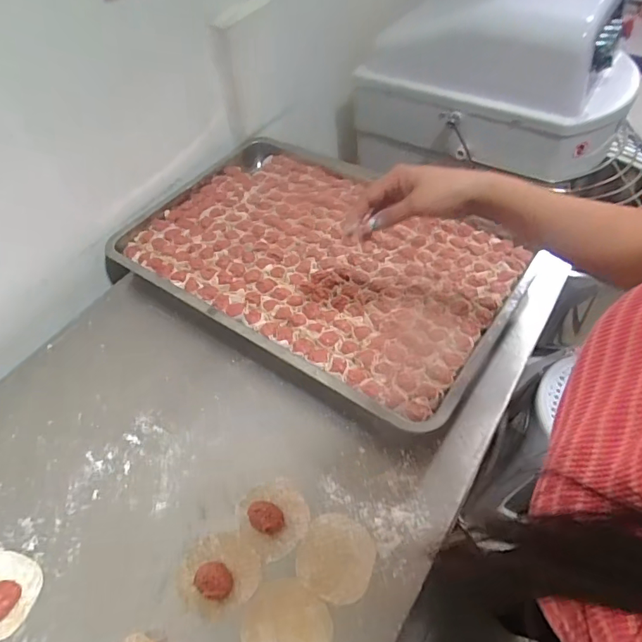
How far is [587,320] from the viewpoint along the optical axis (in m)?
1.150

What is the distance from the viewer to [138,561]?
518mm

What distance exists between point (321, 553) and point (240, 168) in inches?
27.08

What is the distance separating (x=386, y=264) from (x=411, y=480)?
321 mm

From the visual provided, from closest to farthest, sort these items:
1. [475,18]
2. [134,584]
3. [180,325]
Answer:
[134,584] < [180,325] < [475,18]

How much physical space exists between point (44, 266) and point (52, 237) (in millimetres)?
46

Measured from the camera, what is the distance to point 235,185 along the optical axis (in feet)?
2.898

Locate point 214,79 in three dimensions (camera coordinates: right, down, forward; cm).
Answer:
(-21.7, -49.4, 98.9)

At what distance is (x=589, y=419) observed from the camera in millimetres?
272

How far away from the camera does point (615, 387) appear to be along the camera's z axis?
10.54 inches

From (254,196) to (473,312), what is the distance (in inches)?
17.17

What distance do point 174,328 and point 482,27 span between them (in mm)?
893

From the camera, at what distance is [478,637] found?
1140 mm

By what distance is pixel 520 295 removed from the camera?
0.660 meters

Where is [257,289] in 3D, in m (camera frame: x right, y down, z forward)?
(-0.095, -0.047, 0.720)

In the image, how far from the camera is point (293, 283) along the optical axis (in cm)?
72.4

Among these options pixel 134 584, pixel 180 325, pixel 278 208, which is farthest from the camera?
pixel 278 208

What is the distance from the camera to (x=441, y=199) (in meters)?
0.474

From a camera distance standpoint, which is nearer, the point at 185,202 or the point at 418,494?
the point at 418,494

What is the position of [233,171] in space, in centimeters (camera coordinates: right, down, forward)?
(-16.3, -28.0, 90.7)

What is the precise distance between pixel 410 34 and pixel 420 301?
62.8 centimetres

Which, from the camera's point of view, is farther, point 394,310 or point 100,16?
point 100,16
